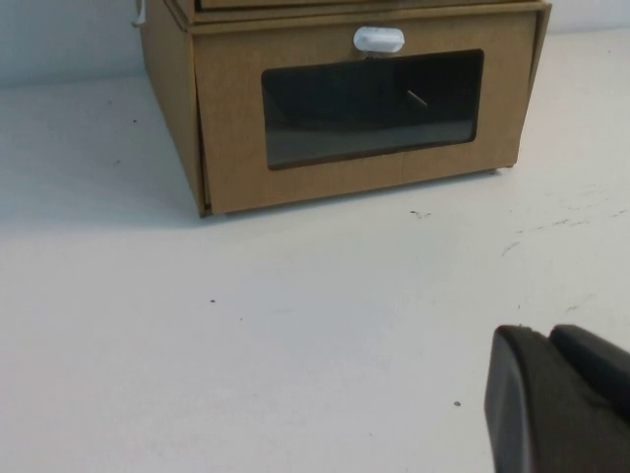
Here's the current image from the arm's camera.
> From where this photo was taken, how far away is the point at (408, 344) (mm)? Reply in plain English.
The camera is separated from the point at (408, 344) by 355 millimetres.
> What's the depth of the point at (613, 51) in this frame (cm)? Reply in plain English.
The depth of the point at (613, 51) is 83.0 centimetres.
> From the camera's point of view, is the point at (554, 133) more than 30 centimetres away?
Yes.
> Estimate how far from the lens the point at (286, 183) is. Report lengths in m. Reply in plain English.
The depth of the point at (286, 183) is 0.461 metres.
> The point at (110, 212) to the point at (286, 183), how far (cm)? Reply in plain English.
Measured point to point, the point at (110, 212) and the point at (286, 183) are 14.0 centimetres apart.
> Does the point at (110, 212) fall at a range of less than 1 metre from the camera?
Yes.
